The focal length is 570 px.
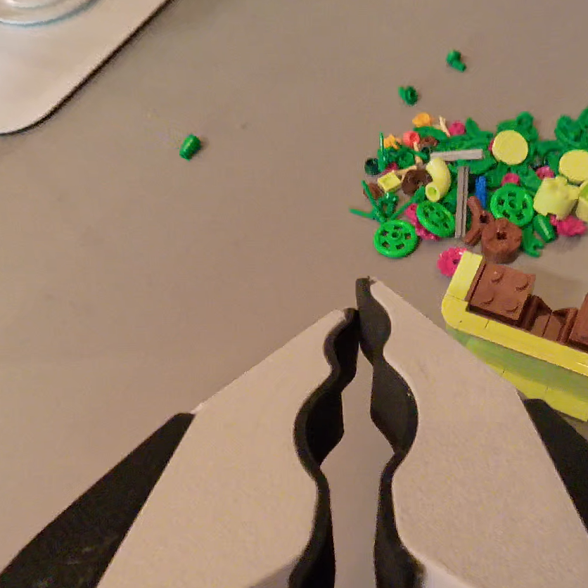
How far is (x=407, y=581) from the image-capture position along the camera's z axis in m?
0.066

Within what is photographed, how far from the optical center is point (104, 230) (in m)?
0.288

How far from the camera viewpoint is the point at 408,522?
0.234 ft

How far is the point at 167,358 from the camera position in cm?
24.0

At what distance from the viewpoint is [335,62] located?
12.49 inches

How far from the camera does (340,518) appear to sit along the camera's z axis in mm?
187

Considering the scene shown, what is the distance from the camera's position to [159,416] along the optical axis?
0.742ft
